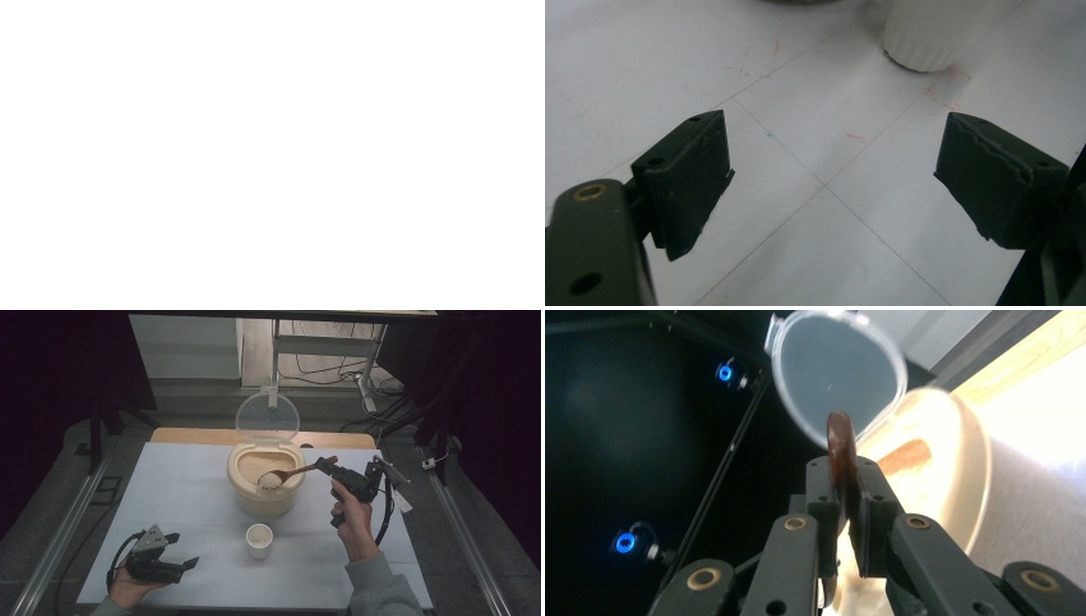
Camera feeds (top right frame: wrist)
1. Out of the surface at [864, 278] and the surface at [679, 95], which is closer in? Reply in plain English.
Of the surface at [679, 95] and the surface at [864, 278], the one nearer the lens is the surface at [864, 278].
2. Out of the white cup at pixel [929, 33] and the surface at [674, 239], which is closer in? Reply in plain English.
Of the surface at [674, 239] and the white cup at pixel [929, 33], the one nearer the lens is the surface at [674, 239].
3. Out of the surface at [806, 253] and the surface at [545, 102], which is closer in? Reply in plain English.
Of the surface at [545, 102] and the surface at [806, 253], the one nearer the lens is the surface at [806, 253].
4. Out of the surface at [832, 145] and the surface at [1068, 88], which is closer in? Reply in plain English.
Of the surface at [1068, 88] and the surface at [832, 145], the one nearer the lens is the surface at [832, 145].
